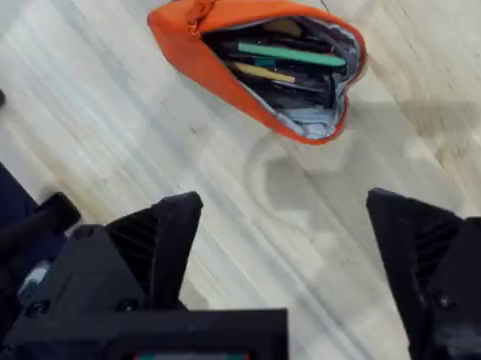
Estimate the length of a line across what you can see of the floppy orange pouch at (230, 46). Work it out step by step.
Actual size ≈ 21.5 cm
Edge pixels: (148, 17), (347, 89)
Size in pixels = √((347 − 148)² + (89 − 17)²) = 212 px
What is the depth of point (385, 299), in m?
0.47
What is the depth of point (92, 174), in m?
0.48
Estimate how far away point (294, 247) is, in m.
0.47
